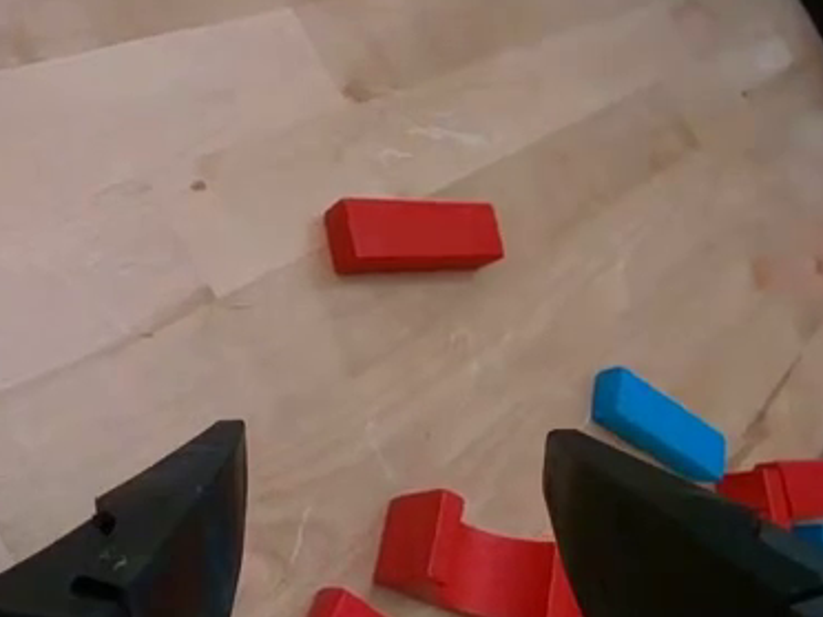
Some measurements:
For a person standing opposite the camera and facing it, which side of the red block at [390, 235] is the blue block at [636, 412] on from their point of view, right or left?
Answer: left
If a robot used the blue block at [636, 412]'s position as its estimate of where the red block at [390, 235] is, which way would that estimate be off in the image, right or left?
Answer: right
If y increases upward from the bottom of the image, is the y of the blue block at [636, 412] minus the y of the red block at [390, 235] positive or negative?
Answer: negative
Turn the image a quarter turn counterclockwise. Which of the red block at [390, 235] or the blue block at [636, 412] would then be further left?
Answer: the red block
